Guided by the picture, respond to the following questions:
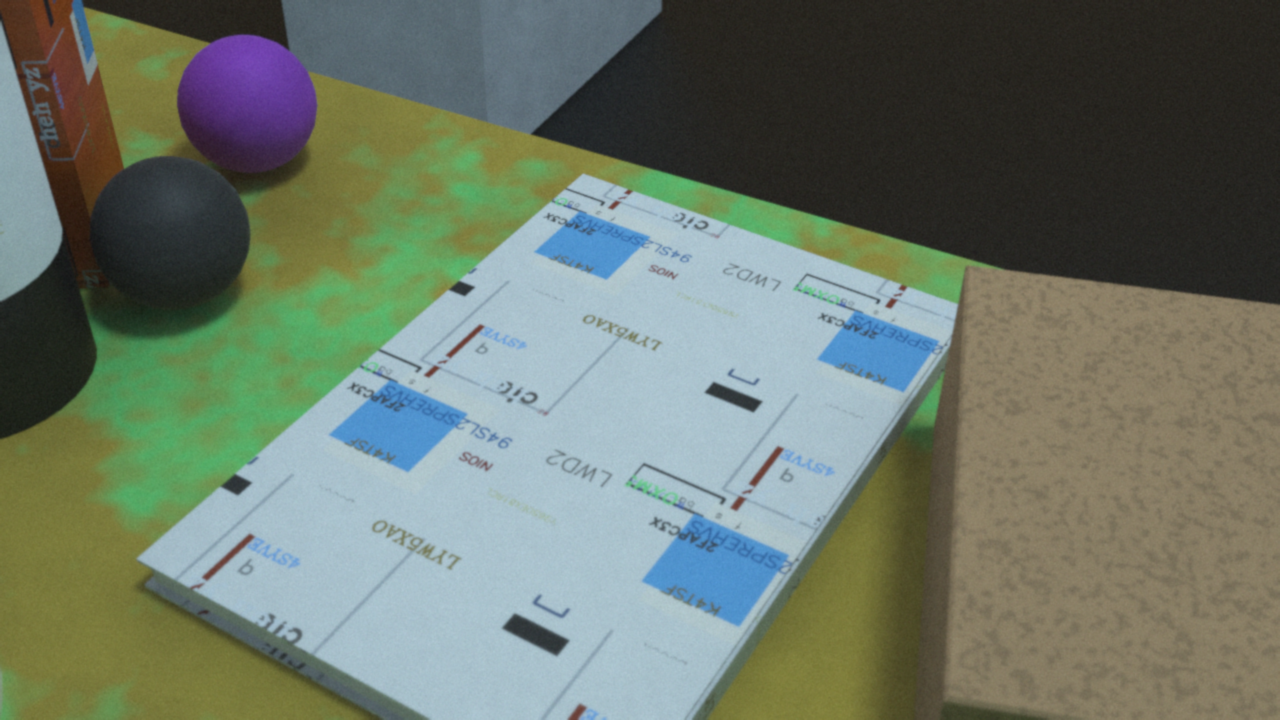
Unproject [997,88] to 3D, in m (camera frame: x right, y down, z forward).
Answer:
(0.445, -0.338, 1.815)

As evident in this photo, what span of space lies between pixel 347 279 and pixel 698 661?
0.577ft

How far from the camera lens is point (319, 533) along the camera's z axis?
33.8 cm

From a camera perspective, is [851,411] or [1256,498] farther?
[851,411]

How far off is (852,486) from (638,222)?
0.395 feet

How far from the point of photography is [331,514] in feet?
1.123

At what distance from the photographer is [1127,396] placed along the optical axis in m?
0.312

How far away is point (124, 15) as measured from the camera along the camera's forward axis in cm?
193.0

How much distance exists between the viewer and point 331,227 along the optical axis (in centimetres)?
44.7

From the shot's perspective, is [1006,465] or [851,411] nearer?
[1006,465]

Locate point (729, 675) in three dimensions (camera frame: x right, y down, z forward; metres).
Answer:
(0.019, 0.068, 0.315)

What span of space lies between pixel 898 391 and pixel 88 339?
0.710 feet

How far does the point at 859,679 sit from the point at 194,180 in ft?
0.719

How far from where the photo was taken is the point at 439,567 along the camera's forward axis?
0.330 meters

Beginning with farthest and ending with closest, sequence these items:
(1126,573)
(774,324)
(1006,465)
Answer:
1. (774,324)
2. (1006,465)
3. (1126,573)

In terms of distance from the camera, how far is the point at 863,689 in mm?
318

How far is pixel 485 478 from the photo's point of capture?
1.155 ft
